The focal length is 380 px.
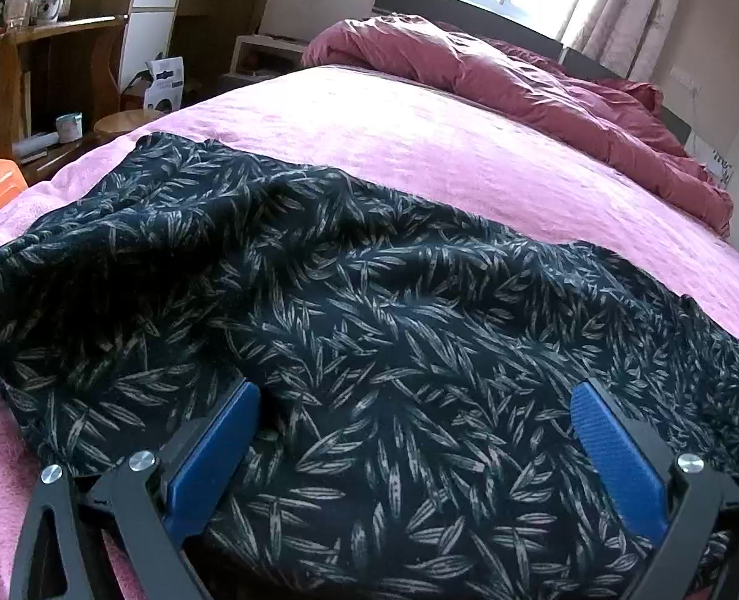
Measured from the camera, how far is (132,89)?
96.9cm

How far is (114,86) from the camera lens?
895mm

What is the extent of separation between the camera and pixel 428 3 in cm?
134.8

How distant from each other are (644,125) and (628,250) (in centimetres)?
146.2

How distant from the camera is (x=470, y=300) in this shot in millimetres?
167

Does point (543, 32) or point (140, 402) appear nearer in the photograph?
point (140, 402)

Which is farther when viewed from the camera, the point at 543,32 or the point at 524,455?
the point at 543,32

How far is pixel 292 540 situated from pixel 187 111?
1.278 ft

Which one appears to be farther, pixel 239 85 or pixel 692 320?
pixel 239 85

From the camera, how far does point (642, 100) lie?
4.136ft

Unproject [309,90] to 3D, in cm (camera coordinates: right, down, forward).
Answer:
(-9.7, -31.0, 49.8)

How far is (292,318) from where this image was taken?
0.436ft

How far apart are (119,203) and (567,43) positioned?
6.811 ft

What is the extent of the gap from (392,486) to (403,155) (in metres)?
0.305

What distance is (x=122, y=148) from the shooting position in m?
0.238

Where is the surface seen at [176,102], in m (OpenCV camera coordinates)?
(-0.773, -0.743, 1.179)

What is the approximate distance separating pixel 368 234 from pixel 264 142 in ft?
0.570

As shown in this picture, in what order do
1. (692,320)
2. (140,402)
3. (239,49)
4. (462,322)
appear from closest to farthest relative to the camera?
1. (140,402)
2. (462,322)
3. (692,320)
4. (239,49)

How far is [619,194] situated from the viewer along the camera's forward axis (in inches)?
22.71

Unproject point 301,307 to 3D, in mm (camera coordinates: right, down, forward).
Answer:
(-25, 3, 137)

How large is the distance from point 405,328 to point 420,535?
0.077 meters

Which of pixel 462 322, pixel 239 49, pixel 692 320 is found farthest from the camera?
pixel 239 49

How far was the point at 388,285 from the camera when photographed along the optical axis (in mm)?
156
